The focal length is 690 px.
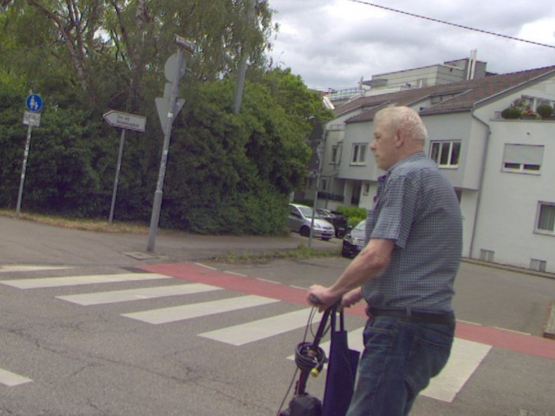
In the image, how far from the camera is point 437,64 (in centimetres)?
6734

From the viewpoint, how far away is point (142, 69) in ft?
62.3

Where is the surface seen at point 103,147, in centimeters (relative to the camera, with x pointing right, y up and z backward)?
(-489, 161, -1869)

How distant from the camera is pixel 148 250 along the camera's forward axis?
1421 centimetres

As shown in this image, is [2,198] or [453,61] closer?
[2,198]

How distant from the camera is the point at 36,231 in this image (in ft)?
45.2

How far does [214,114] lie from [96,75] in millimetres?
4053

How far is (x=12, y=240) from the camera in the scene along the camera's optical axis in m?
12.0

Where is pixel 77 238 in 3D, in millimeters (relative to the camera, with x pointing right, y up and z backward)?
(-4161, -642, -13886)

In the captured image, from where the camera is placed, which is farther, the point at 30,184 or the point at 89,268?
the point at 30,184

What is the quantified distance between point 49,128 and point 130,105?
12.0ft

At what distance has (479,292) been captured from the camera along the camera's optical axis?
262 centimetres

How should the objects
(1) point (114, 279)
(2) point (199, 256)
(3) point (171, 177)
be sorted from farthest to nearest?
(3) point (171, 177), (2) point (199, 256), (1) point (114, 279)

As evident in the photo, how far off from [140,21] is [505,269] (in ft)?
62.6

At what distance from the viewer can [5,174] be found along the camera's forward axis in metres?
17.4

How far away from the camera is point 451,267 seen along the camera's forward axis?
2.67 metres

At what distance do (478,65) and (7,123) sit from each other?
191 feet

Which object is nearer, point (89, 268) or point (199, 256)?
point (89, 268)

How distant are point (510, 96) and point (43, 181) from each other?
96.1ft

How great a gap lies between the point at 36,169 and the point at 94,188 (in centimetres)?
173

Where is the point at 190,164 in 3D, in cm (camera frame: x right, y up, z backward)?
(-255, 122, -1994)

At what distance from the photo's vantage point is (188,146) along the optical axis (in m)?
19.8

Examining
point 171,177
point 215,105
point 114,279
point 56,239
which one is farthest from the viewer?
point 215,105
